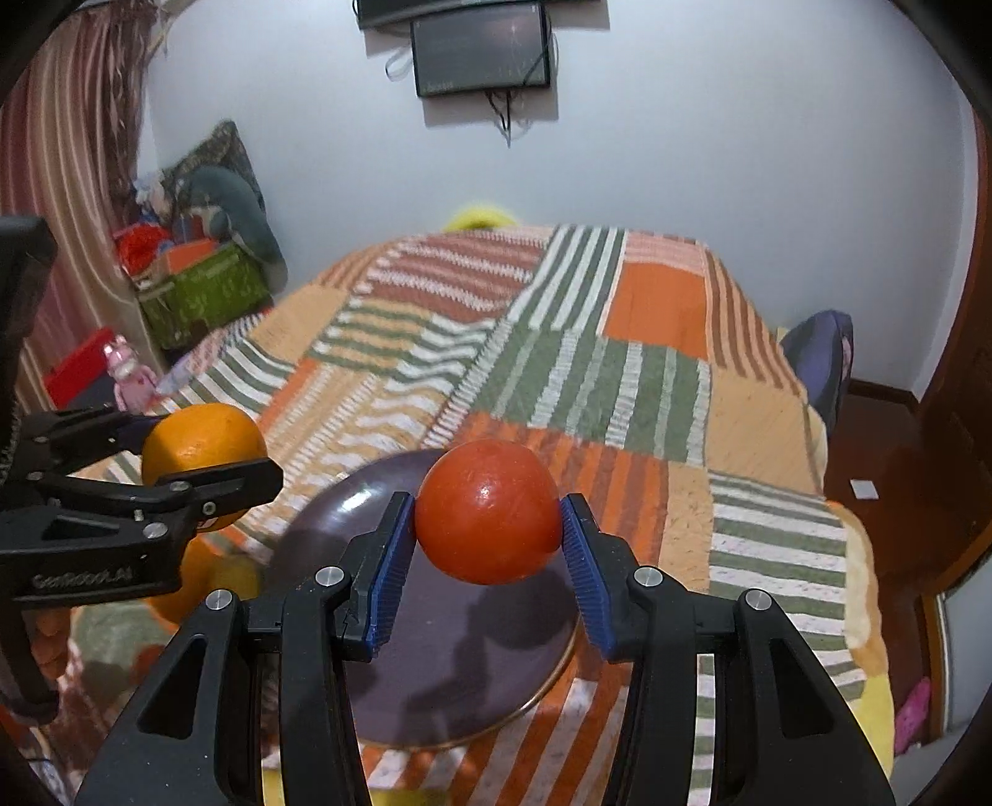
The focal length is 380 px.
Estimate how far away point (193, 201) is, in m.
1.010
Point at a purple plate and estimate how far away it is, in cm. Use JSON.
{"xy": [470, 656], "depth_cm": 16.6}
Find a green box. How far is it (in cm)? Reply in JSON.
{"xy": [218, 289], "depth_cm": 115.0}
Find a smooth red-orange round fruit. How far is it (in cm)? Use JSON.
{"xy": [487, 519], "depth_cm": 9.9}
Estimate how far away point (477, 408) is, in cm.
32.2
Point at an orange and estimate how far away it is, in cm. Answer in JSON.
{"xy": [204, 434], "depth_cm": 12.1}
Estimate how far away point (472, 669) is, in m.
0.160
